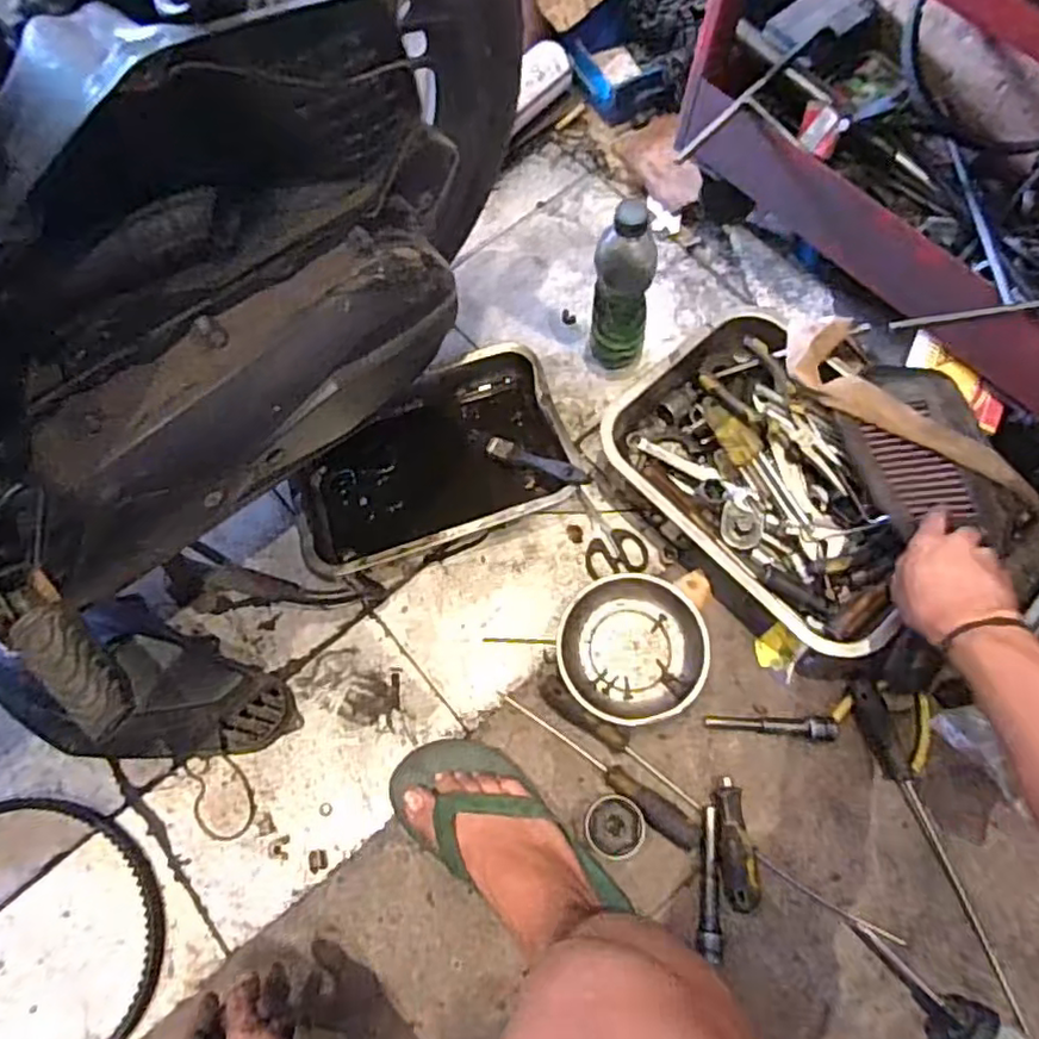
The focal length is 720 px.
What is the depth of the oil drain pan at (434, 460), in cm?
81.6
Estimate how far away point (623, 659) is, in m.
0.709
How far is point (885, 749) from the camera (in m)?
0.647
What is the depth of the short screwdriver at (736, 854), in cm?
66.4
